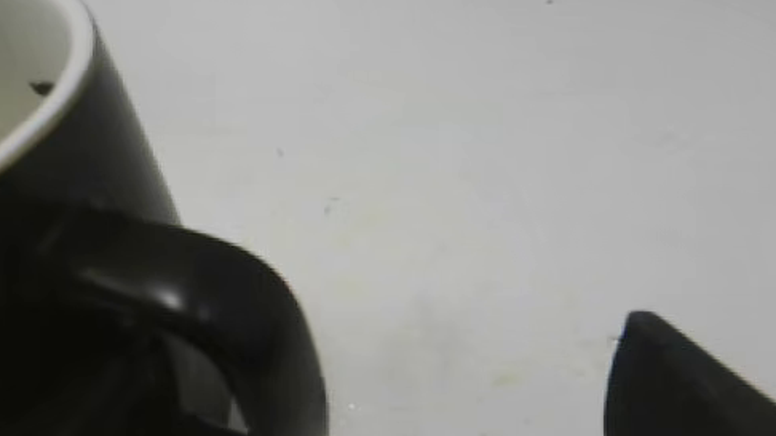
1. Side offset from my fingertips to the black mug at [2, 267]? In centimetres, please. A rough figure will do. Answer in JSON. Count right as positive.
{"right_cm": -5}
